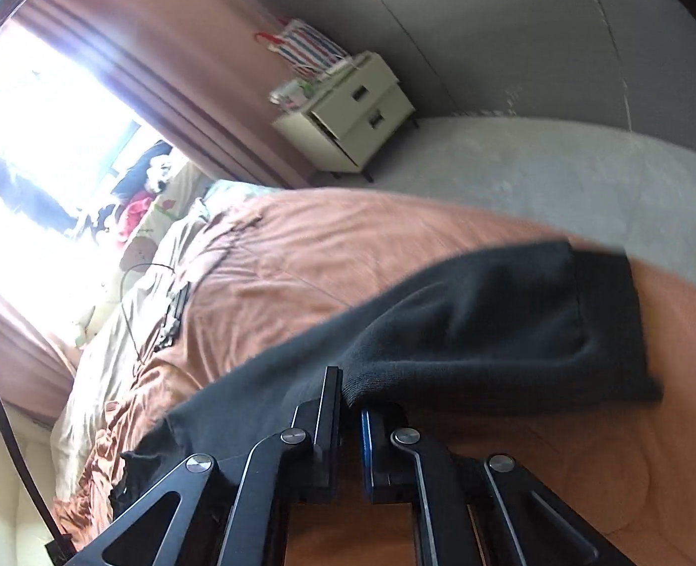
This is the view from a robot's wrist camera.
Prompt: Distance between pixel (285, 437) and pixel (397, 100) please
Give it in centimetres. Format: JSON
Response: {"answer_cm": 135.7}

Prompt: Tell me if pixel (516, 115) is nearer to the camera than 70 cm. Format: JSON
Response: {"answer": false}

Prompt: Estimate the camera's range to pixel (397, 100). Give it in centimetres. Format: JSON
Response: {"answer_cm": 115.5}

